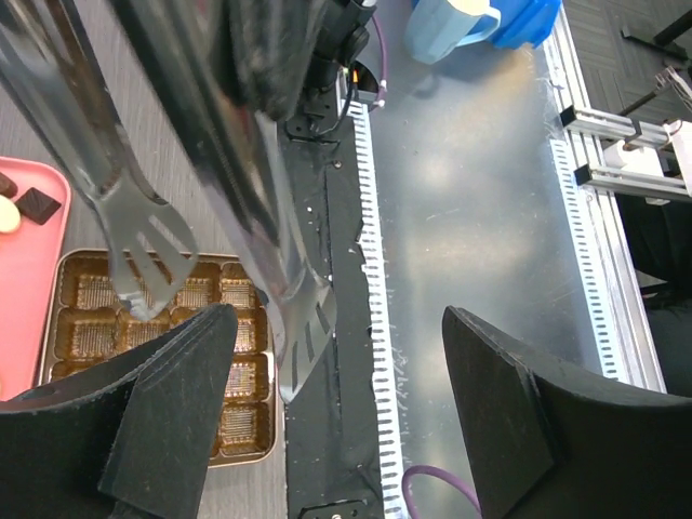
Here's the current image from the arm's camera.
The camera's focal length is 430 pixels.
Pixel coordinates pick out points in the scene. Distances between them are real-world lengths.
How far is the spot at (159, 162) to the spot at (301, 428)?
31.9 cm
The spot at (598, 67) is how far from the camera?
Somewhere near 239.6 cm.
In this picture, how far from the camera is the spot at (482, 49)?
Looks like 71.4 cm.
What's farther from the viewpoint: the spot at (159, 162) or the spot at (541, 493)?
The spot at (159, 162) lies farther out.
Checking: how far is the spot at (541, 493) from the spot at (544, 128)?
It comes to 75.5 cm.
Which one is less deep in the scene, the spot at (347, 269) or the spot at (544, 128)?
Closer: the spot at (347, 269)
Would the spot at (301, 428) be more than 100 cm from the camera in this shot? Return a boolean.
False
